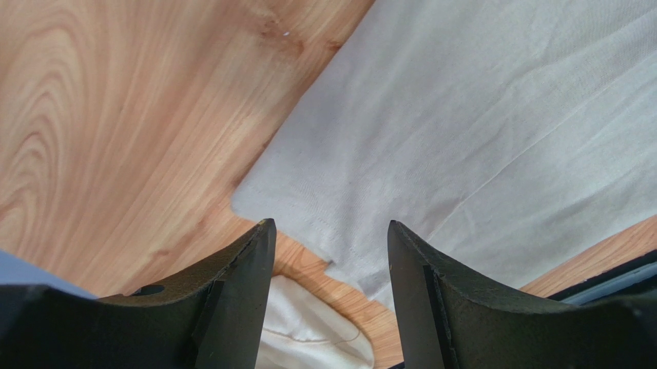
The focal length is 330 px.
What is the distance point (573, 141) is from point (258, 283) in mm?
196

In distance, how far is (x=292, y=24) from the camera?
0.174m

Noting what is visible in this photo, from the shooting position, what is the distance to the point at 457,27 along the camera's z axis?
16.7 cm

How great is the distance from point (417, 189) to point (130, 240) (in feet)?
0.786

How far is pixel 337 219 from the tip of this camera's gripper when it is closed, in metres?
0.096

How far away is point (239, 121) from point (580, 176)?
0.713 ft

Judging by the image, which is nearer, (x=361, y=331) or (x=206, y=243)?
(x=206, y=243)

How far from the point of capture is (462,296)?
0.068m

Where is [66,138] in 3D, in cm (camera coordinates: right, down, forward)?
(-18.4, -3.4, 22.7)

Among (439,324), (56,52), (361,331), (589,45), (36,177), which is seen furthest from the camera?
(361,331)

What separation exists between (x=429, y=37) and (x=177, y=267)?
27.0 centimetres

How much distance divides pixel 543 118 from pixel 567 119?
0.53 inches

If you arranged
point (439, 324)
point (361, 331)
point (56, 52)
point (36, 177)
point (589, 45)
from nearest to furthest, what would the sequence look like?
1. point (439, 324)
2. point (589, 45)
3. point (56, 52)
4. point (36, 177)
5. point (361, 331)

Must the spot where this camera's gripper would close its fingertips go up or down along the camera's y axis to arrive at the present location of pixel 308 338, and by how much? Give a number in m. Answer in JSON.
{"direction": "down", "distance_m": 0.098}

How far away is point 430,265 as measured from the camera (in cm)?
9.3

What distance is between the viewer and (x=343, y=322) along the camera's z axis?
0.994 feet

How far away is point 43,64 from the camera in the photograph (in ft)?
0.652

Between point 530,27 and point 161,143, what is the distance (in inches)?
8.96

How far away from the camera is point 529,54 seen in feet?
0.561

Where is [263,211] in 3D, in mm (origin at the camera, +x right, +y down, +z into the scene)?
(-52, 18, 248)

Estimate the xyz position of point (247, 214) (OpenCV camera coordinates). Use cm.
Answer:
(-6.4, 2.0, 25.1)

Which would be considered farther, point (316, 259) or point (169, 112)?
point (316, 259)

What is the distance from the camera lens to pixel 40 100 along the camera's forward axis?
21.3 cm

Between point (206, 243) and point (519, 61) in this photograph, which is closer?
point (519, 61)

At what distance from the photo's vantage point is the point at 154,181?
0.792ft

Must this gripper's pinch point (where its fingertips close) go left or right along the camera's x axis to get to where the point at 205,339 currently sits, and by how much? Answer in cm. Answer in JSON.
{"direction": "left", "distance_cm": 2.5}

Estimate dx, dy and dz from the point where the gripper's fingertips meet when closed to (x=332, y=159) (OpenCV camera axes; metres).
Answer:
(0.001, -0.038, 0.068)
